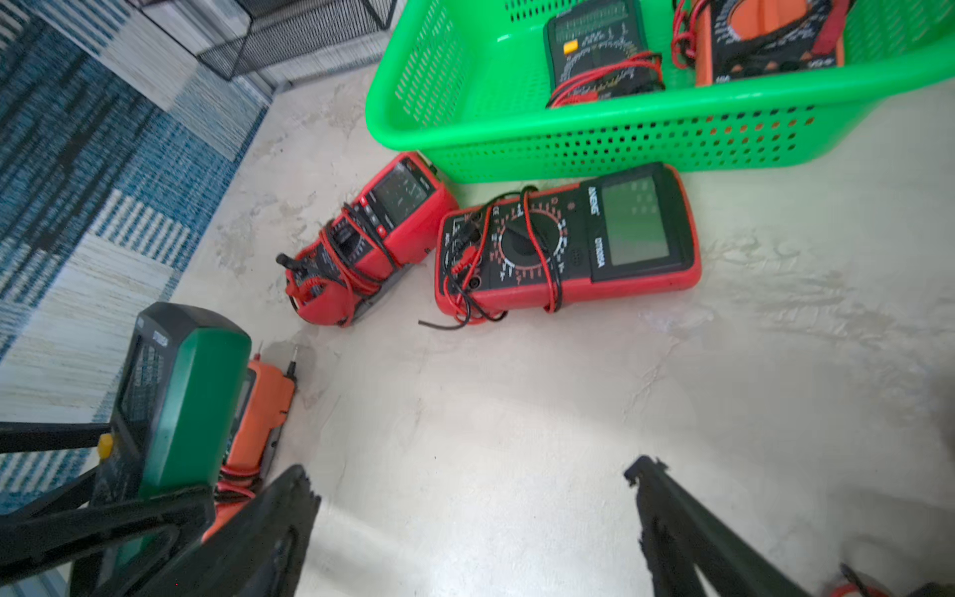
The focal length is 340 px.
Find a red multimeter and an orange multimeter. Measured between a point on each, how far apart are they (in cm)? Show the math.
Red multimeter: pixel (379, 237), depth ≈ 30.0 cm
Orange multimeter: pixel (266, 392), depth ≈ 31.4 cm
Gap across the image ≈ 17.2 cm
Depth gap = 31.4 - 30.0 = 1.4 cm
Distance = sqrt(gap across the image^2 + depth gap^2) = sqrt(17.2^2 + 1.4^2) = 17.3 cm
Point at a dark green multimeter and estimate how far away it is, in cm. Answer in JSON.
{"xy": [187, 357], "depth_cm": 13.4}
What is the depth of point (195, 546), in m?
0.14
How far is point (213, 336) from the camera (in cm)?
14.0
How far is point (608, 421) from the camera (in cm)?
22.3
